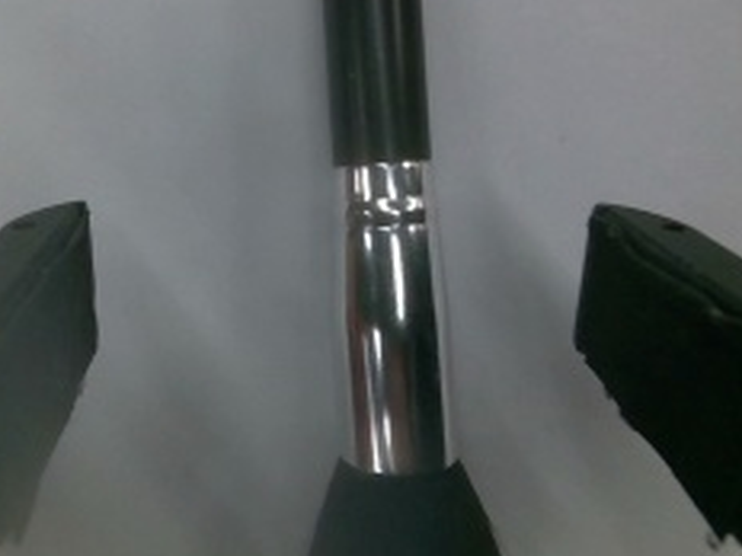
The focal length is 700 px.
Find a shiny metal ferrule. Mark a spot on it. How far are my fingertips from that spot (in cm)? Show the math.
Where the fingertips would meet: pixel (329, 240), depth: about 11.2 cm
Shiny metal ferrule: pixel (391, 273), depth: about 11.2 cm
Forward = object depth - fingertip depth = 11.2 - 11.2 = 0.0 cm
Right of the fingertips: about 1.0 cm
Down from the fingertips: about 0.5 cm
Straight-line distance = sqrt(forward^2 + right^2 + down^2) = sqrt(0.0^2 + 1.0^2 + 0.5^2) = 1.1 cm
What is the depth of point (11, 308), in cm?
7.0
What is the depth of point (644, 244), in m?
0.082
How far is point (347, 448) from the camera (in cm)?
11.7
